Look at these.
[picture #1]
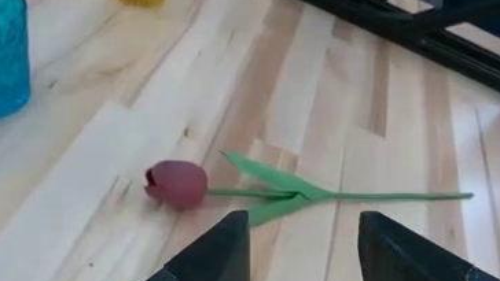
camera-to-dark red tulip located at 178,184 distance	0.320 meters
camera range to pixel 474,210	0.449 meters
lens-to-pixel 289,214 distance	0.367 meters
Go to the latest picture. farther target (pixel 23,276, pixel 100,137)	pixel 100,137
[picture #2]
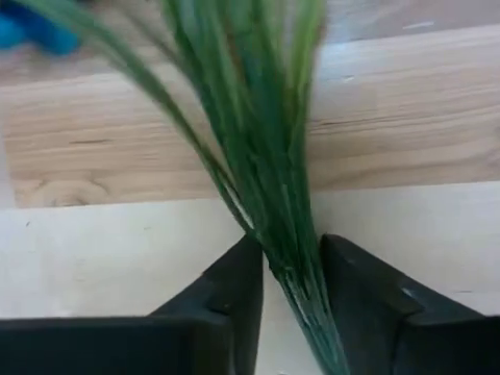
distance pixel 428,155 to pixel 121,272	0.109 meters
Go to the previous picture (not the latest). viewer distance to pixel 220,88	0.446 meters
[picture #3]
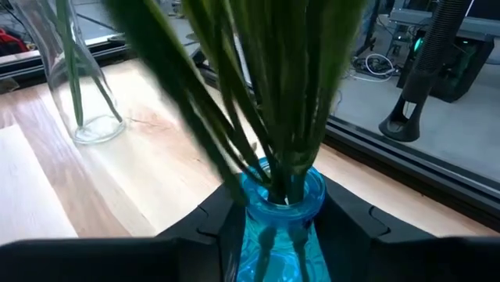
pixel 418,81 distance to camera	1.533 meters
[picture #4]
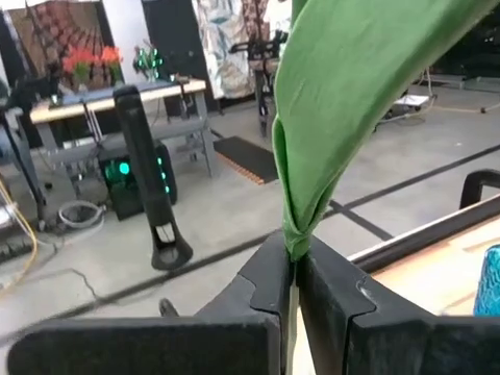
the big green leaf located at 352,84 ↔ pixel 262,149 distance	3.746 meters
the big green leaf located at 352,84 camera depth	0.067 meters
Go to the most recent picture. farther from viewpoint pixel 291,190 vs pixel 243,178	pixel 243,178
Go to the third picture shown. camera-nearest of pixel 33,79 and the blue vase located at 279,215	the blue vase located at 279,215
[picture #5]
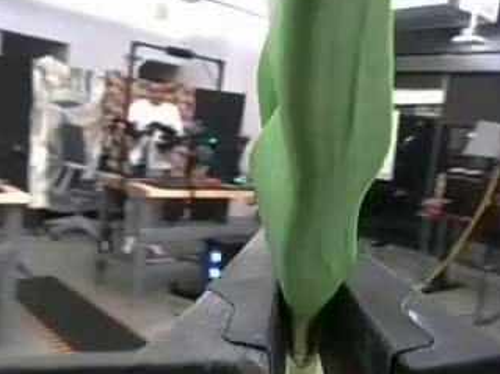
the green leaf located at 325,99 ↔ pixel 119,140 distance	4.094 meters
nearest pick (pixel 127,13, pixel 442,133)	pixel 127,13
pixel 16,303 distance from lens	3.490 meters
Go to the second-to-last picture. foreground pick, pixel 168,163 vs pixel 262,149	pixel 168,163
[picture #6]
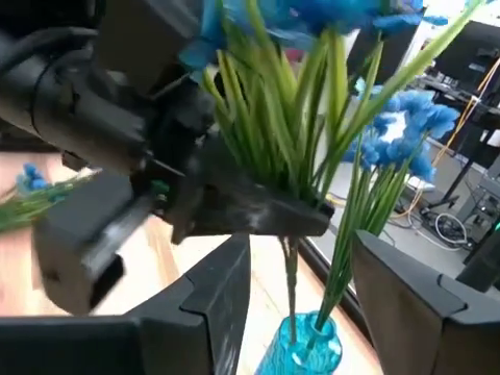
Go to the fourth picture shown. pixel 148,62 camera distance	2.975 meters
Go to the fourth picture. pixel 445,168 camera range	2.731 meters
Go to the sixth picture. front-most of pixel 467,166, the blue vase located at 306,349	the blue vase located at 306,349
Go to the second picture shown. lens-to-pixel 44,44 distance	0.108 meters
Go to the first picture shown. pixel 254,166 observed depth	0.390 meters
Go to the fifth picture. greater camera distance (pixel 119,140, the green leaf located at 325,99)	pixel 119,140
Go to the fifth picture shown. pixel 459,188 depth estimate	4.504 meters
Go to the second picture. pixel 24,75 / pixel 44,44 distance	0.014 meters
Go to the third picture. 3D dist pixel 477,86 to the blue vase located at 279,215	3.139 meters
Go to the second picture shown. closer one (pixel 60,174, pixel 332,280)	pixel 332,280
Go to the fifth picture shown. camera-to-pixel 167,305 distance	3.798 meters
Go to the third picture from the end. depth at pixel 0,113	2.508 meters
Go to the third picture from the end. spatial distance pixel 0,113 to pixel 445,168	3.479 meters
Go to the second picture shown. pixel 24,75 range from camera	0.114 meters
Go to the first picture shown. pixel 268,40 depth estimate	0.533 meters
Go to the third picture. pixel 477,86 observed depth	2.356 meters
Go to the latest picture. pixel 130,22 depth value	0.140 meters
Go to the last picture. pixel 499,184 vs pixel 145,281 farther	pixel 499,184
